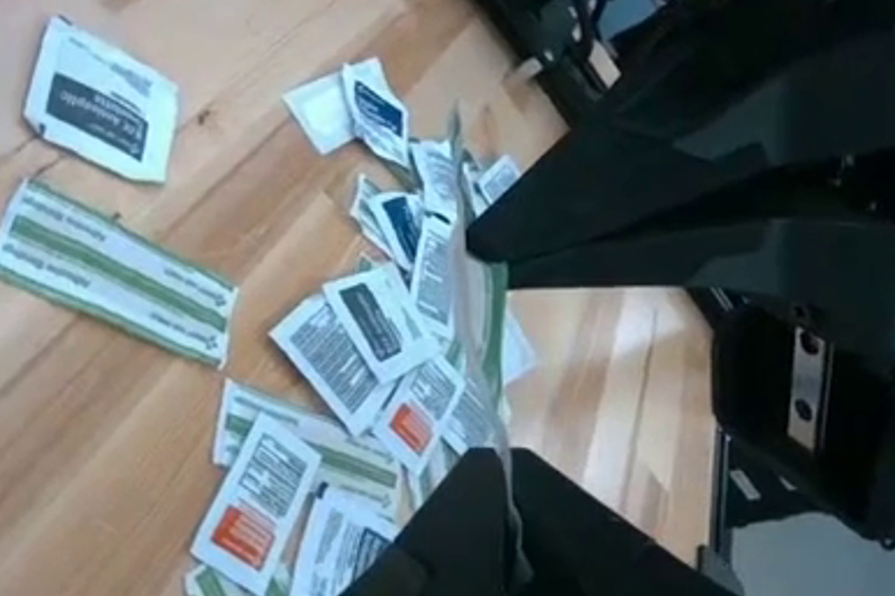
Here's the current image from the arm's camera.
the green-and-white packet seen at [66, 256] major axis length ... 3.2in
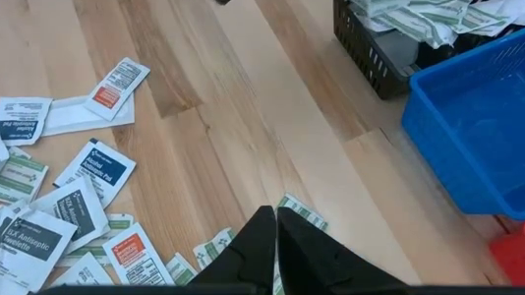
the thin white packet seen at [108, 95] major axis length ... 2.4in
